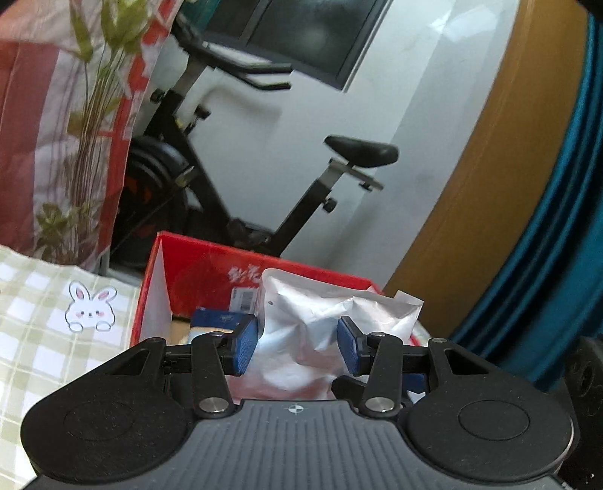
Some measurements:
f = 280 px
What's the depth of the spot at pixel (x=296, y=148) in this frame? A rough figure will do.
113 cm.
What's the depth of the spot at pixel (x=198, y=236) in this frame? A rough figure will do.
99 cm.
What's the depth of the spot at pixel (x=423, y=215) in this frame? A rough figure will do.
76 cm.
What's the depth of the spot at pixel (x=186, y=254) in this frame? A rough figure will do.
31 cm.
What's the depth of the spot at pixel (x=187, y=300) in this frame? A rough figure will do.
34 cm.
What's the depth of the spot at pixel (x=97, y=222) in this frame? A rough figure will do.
68 cm.
